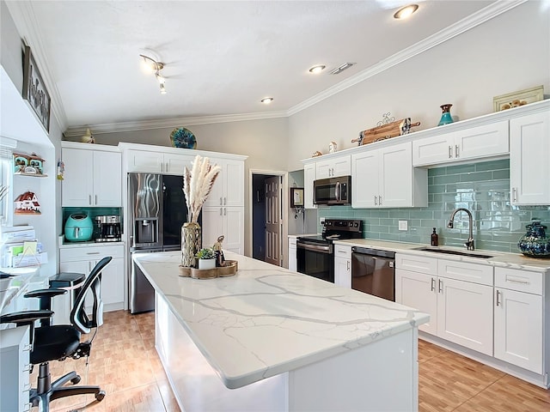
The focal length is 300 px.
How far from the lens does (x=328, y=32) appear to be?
8.98 ft

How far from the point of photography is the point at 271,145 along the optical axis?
18.0 ft

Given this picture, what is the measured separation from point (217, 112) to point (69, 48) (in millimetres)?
2671

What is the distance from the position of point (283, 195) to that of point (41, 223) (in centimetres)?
361

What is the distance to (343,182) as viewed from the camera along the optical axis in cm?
398

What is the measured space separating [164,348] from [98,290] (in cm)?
67

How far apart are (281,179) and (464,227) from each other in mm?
3274

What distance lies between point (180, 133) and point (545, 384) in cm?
469

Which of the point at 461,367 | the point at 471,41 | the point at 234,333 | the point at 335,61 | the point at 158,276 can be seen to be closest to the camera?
the point at 234,333

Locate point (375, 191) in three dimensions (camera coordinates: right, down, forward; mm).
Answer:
(1220, -173, 3613)

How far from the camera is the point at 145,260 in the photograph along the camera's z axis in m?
2.31

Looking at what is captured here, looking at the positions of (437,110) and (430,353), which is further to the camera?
(437,110)

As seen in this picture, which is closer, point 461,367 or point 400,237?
point 461,367

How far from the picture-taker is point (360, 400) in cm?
102

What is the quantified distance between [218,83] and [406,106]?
89.1 inches

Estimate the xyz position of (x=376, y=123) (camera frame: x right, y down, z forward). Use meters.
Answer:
(1.35, -1.10, 3.94)

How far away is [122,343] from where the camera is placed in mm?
2914

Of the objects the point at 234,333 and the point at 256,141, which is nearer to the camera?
the point at 234,333

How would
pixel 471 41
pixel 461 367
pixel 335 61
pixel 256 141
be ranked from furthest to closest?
pixel 256 141 → pixel 335 61 → pixel 471 41 → pixel 461 367

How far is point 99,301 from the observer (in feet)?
7.34

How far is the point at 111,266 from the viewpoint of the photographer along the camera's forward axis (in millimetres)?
3789

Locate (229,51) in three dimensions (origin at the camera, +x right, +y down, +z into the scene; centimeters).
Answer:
(-42, -141, 270)

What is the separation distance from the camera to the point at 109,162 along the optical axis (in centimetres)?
395
